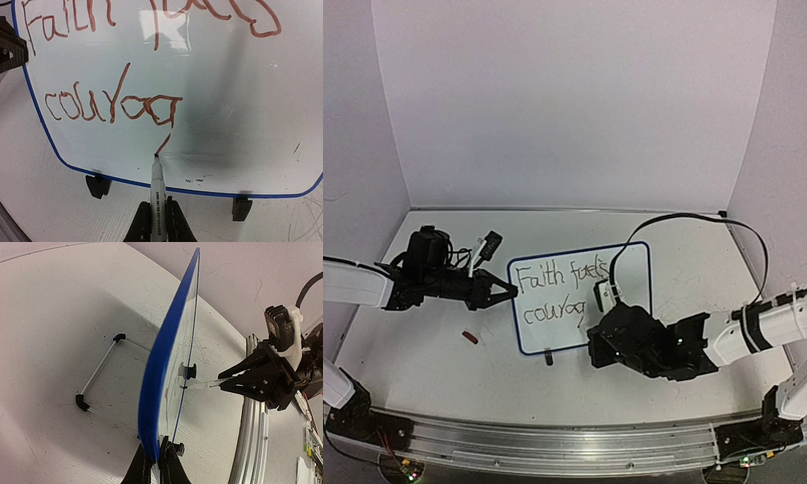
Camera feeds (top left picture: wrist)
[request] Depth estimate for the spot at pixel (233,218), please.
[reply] The distance between the camera and the spot at pixel (233,218) comes out to 5.7 inches.
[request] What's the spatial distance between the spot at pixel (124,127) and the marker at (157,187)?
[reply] The real-world distance between the spot at pixel (124,127) and the marker at (157,187) is approximately 2.1 inches.
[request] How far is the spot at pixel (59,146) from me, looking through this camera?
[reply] From the lens, the spot at pixel (59,146) is about 6.9 inches away.
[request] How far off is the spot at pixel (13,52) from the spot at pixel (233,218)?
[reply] distance from the spot at pixel (233,218) to the spot at pixel (13,52) is roughly 10.4 inches
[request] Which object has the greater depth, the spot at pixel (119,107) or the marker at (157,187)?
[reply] Between the spot at pixel (119,107) and the marker at (157,187), the object deeper in the scene is the spot at pixel (119,107).
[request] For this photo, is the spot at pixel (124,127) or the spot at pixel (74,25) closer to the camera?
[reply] Between the spot at pixel (124,127) and the spot at pixel (74,25), the one more in the foreground is the spot at pixel (74,25).
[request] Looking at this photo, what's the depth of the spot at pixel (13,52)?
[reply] The spot at pixel (13,52) sits 4.4 inches from the camera.
